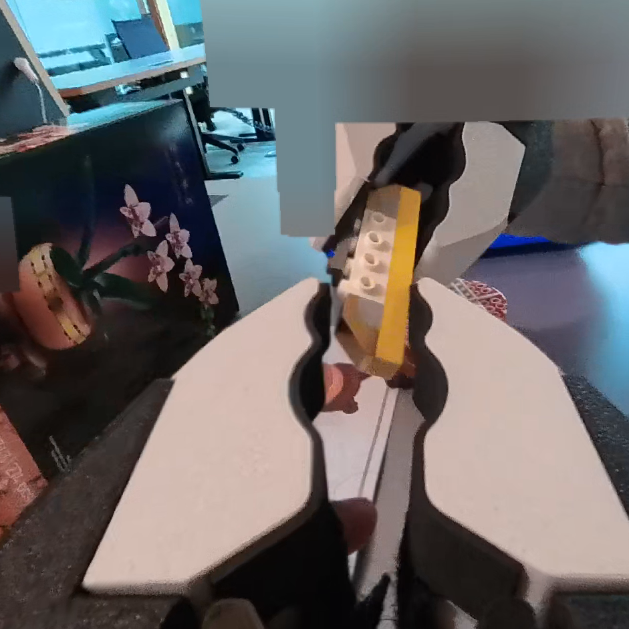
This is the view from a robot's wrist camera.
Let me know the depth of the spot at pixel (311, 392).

101 mm

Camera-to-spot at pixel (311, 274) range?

572 mm

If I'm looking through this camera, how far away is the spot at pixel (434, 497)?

71 mm

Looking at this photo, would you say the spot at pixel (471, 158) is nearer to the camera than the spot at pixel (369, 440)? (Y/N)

Y

